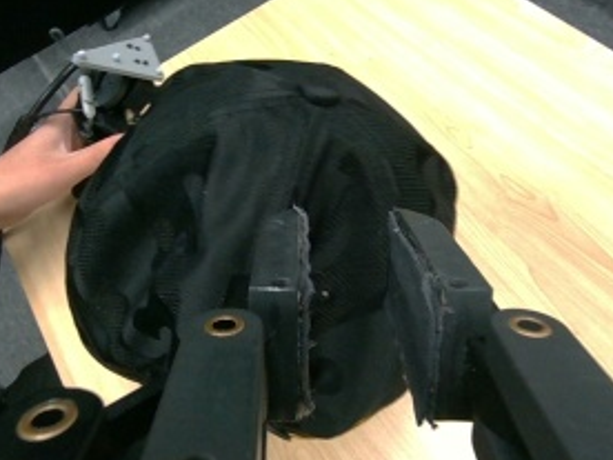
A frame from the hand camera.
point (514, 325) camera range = 2.8 inches
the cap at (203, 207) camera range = 6.3 inches
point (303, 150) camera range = 6.3 inches
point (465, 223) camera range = 16.3 inches
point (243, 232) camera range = 6.1 inches
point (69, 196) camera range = 19.2 inches
